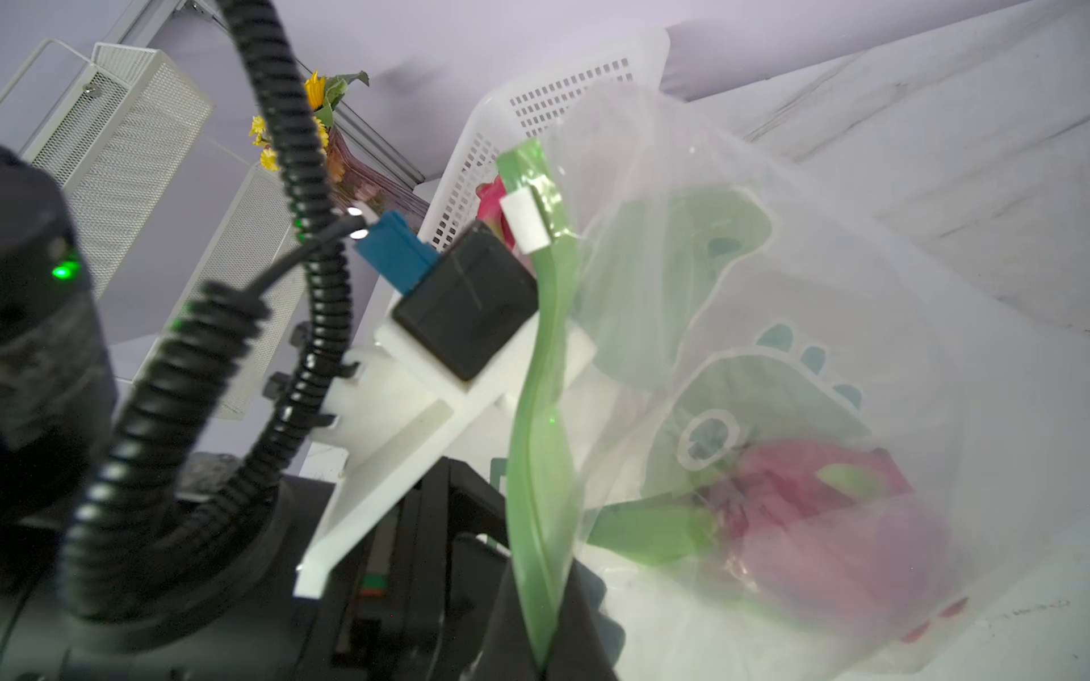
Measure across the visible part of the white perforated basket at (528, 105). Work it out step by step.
Physical size ≈ 28.0 cm
Opposite edges: (435, 195), (651, 30)
Size in the image = √((651 − 435)² + (195 − 30)²) = 272 px
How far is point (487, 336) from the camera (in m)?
0.089
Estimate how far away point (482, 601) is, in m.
0.102
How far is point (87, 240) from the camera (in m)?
0.378
